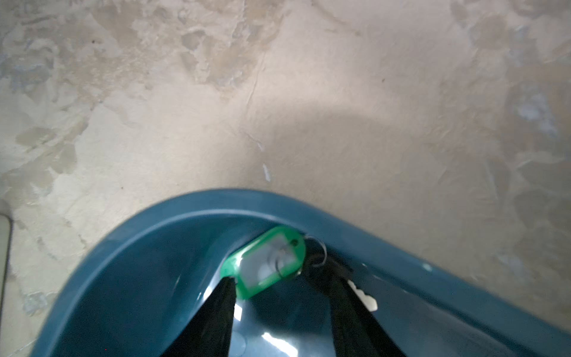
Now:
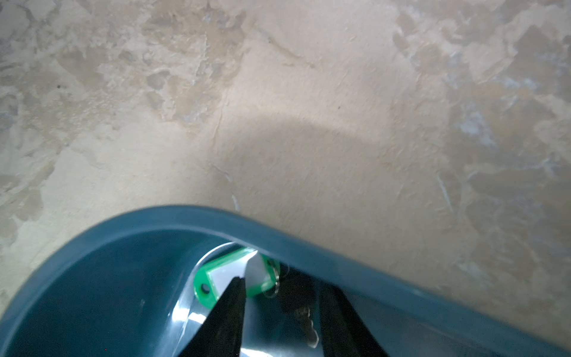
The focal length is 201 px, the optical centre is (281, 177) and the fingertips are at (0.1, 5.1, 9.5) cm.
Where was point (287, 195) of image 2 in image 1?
[320, 168]
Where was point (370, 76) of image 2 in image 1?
[420, 48]
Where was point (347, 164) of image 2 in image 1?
[387, 142]
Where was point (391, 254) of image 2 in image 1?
[426, 238]
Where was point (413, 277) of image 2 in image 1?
[447, 264]
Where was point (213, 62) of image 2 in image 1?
[251, 24]
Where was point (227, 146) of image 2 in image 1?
[261, 113]
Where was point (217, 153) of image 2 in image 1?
[250, 120]
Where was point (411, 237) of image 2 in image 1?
[448, 223]
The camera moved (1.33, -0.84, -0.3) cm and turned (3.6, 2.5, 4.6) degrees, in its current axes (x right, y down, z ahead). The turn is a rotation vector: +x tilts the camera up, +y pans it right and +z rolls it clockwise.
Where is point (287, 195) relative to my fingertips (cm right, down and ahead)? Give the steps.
In image 1: (320, 168)
Lens distortion: small
Corrected for the turn = (320, 168) rotated by (-3.6, -2.5, -4.6) degrees = (311, 178)
Parallax in x = 311 − 287 = 24 px
Pixels from centre = 311 − 281 = 30 px
Depth = (focal length × move right − pixels from centre × move ahead) / parallax = (201 × 1.33 − 30 × (-0.3)) / 24 = (267.33 − (-9)) / 24 = 276.33 / 24 = 11.5 cm
Right of the camera = (x − centre x) × depth / focal length = (287 − 281) × 11.5 / 201 = 0.3 cm
Down from the camera = (y − centre y) × depth / focal length = (195 − 177) × 11.5 / 201 = 1.0 cm
Offset = (right, down, depth) − fingertips = (0.3, 1.0, 11.5) − (0.1, 5.1, 9.5) = (0.2, -4.1, 2.0) cm
If I closed now, would that point be between the fingertips? no
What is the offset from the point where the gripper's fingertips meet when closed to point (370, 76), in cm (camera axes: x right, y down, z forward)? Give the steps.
In image 1: (420, 48)
Lens distortion: small, but non-square pixels can throw off triangulation
Depth ≈ 12.0 cm
Right of the camera ≈ 5.3 cm
Down from the camera ≈ -5.6 cm
Offset = (right, down, depth) − fingertips = (5.3, -5.6, 12.0) − (0.1, 5.1, 9.5) = (5.2, -10.7, 2.5) cm
If I closed now, would that point be between the fingertips? no
